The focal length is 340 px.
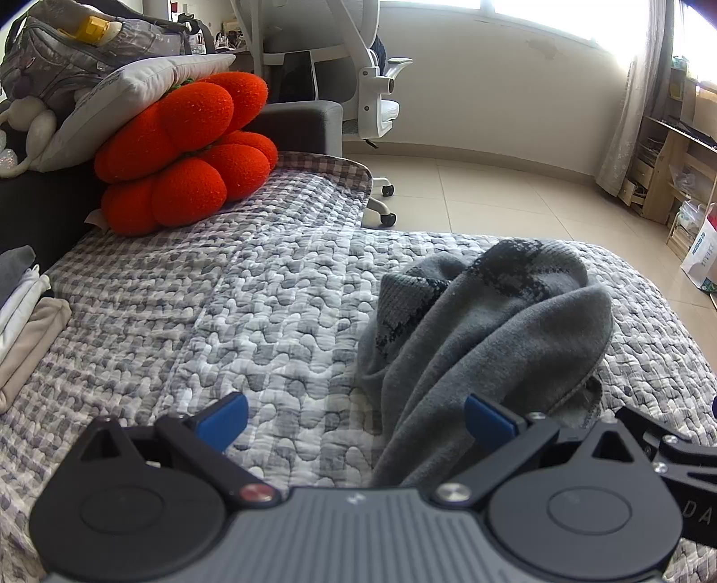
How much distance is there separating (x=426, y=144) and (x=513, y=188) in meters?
0.652

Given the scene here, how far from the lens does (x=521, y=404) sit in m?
0.167

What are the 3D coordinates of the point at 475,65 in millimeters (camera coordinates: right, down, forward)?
(728, -1519, 1519)

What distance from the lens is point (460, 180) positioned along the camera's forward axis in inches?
65.91

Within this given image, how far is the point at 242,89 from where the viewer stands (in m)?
0.444

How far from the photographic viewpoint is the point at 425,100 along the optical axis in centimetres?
173.7

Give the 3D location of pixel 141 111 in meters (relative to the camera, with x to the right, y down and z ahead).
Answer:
(-0.340, -0.325, 0.378)

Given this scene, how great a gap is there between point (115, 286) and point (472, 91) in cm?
212.3

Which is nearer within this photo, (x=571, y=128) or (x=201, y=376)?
(x=201, y=376)

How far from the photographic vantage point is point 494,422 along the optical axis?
0.106 metres

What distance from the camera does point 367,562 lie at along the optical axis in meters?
0.041

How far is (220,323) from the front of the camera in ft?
0.972

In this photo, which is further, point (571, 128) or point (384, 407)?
point (571, 128)

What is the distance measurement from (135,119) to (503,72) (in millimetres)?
2058

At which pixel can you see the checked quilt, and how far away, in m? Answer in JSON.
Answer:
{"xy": [269, 292], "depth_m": 0.324}

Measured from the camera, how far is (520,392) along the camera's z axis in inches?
6.53

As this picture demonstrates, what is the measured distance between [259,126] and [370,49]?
0.521m

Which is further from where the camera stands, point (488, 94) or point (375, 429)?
point (488, 94)

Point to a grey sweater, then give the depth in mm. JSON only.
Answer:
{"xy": [489, 323], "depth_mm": 190}
